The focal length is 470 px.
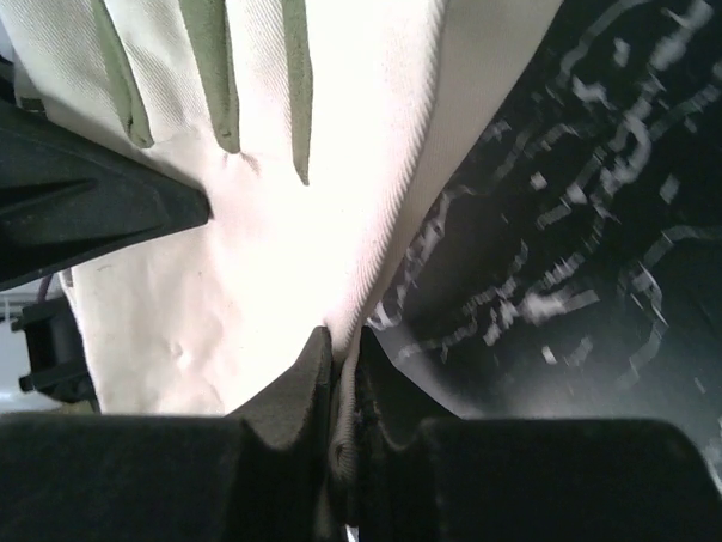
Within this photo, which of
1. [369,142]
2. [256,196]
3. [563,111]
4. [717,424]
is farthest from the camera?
[563,111]

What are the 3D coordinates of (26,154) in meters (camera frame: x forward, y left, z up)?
(0.140, 0.101, 0.035)

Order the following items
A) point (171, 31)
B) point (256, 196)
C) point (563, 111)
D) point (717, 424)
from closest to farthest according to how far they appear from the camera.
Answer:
point (171, 31), point (256, 196), point (717, 424), point (563, 111)

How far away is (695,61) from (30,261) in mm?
272

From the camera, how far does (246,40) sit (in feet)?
0.384

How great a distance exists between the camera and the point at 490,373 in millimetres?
264

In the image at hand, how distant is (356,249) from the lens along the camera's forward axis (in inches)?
4.19

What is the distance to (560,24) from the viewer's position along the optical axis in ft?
0.789

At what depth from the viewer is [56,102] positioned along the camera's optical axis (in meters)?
0.140

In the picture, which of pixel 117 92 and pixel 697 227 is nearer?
pixel 117 92

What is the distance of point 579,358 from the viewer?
0.762ft

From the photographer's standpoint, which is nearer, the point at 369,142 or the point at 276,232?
the point at 369,142

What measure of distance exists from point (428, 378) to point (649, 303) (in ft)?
0.428

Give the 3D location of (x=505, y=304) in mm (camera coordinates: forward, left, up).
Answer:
(259, -79, -19)

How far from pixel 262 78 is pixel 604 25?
190 millimetres

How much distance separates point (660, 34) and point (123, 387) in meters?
0.288

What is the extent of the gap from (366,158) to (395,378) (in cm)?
4.7

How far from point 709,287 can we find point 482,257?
0.106 m

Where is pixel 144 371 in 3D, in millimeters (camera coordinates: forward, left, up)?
(205, 96, -44)

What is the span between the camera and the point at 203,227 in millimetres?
171

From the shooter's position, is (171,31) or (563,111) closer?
(171,31)

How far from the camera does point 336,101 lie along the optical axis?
0.359 ft

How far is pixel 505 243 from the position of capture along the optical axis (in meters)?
0.259
